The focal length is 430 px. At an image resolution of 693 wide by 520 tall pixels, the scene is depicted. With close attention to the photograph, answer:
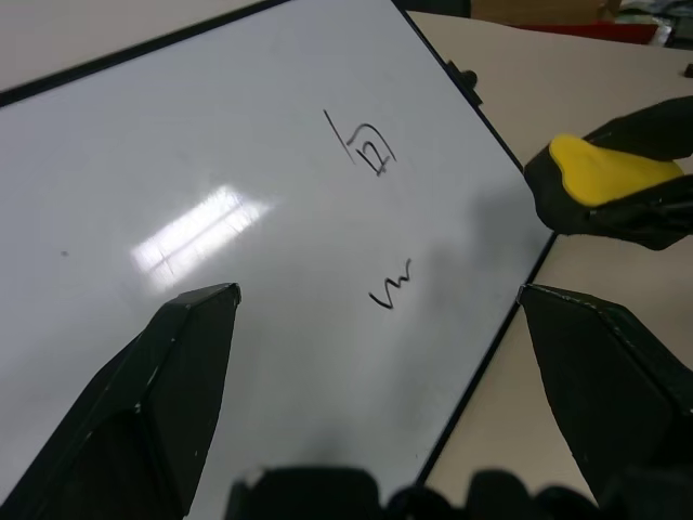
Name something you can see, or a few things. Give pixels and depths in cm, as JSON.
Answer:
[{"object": "drawings", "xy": [375, 146], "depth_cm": 23.0}]

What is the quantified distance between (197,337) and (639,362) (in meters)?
0.073

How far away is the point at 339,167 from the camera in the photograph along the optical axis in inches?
8.38

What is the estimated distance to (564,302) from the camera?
8.6 centimetres

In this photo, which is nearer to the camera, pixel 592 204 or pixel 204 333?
pixel 204 333

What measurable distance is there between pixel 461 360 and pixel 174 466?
6.93 inches

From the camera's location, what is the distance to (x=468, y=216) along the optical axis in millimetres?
257

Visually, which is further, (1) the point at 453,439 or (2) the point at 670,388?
(1) the point at 453,439

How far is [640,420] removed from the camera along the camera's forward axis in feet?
0.212

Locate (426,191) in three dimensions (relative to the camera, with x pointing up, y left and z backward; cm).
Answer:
(4.0, -4.6, -24.4)

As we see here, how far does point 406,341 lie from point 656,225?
0.114 meters

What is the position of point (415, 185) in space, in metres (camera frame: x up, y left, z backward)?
(0.043, -0.039, -0.240)

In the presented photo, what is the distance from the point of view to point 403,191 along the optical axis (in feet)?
0.769

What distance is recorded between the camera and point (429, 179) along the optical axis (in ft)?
0.816

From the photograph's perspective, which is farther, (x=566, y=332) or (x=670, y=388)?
(x=566, y=332)

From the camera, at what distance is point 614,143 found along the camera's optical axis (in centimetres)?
18.2

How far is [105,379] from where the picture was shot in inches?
2.47
